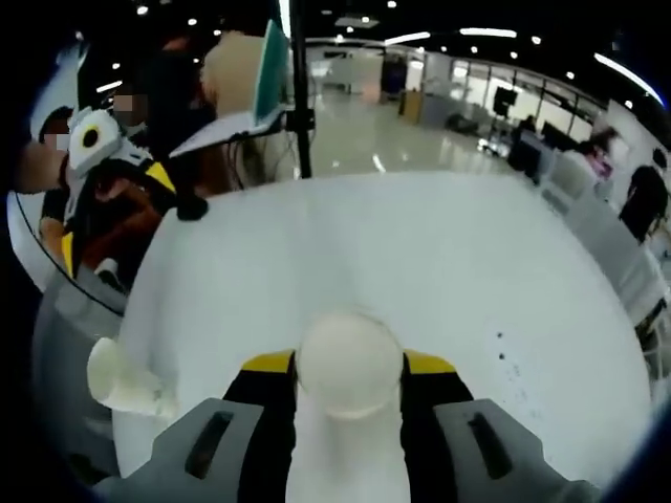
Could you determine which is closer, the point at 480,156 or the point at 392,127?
the point at 480,156

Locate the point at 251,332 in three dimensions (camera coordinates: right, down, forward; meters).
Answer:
(-0.123, 0.099, 0.253)

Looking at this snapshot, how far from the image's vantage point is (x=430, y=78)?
339.8cm

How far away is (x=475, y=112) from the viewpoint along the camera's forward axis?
139.08 inches

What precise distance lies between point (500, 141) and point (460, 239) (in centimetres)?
486.9

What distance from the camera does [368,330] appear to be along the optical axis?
103 mm

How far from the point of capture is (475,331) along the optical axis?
259mm

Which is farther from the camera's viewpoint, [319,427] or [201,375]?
[201,375]

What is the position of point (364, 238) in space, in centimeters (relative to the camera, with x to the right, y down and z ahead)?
(2.9, -2.9, 38.1)

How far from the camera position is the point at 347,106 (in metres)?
4.596

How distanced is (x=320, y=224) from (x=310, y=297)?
0.156m

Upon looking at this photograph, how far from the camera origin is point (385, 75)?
3.801 m

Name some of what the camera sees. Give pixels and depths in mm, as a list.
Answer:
- white paper cup (348, 369): 93 mm
- white counter (451, 272): 333 mm

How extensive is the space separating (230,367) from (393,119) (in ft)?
17.179

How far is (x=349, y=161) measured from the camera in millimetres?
2668

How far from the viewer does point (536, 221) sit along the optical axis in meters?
0.473

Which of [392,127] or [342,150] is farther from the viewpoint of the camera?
[392,127]

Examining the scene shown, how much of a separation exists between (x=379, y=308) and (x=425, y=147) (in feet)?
12.147
